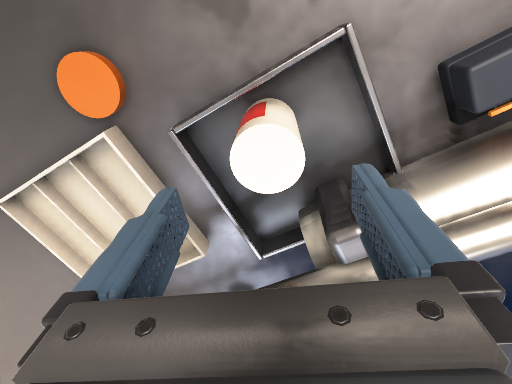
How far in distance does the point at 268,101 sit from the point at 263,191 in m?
0.09

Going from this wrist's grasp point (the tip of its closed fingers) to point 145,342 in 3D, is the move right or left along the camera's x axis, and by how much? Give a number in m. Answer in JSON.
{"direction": "left", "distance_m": 0.029}

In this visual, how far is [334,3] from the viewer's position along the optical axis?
228 mm

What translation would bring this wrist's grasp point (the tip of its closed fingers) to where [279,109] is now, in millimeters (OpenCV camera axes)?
(15, -72, 71)

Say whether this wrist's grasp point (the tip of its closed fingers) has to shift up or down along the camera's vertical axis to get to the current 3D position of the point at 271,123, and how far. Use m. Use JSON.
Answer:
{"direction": "up", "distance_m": 0.049}

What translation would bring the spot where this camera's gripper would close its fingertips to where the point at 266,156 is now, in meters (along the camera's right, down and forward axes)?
(0.003, -0.029, 0.040)

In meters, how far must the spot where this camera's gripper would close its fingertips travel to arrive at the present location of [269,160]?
0.05

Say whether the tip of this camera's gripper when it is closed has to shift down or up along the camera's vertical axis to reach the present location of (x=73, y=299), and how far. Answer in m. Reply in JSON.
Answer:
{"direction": "down", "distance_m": 0.030}

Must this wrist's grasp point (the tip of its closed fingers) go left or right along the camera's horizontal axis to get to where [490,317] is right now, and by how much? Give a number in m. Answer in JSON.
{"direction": "right", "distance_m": 0.048}

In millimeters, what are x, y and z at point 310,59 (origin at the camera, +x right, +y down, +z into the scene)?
(48, -118, 242)

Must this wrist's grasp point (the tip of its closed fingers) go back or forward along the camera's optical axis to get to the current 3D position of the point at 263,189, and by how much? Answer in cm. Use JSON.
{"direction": "forward", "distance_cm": 5.3}

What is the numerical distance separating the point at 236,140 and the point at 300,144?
4.4 centimetres

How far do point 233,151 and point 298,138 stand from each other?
0.152 ft

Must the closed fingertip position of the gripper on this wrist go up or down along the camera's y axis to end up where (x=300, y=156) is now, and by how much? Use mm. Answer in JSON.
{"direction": "up", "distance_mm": 28}

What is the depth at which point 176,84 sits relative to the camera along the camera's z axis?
0.27 m

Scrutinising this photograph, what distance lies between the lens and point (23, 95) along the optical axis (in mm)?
281

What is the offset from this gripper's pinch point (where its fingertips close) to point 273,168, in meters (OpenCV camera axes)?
(0.008, -0.021, 0.044)

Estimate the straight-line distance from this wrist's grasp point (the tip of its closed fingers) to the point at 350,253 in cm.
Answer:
11.7

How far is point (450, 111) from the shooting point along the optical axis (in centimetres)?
25.5

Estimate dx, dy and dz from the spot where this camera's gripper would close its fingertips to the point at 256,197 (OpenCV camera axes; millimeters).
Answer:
(-4, 3, 162)
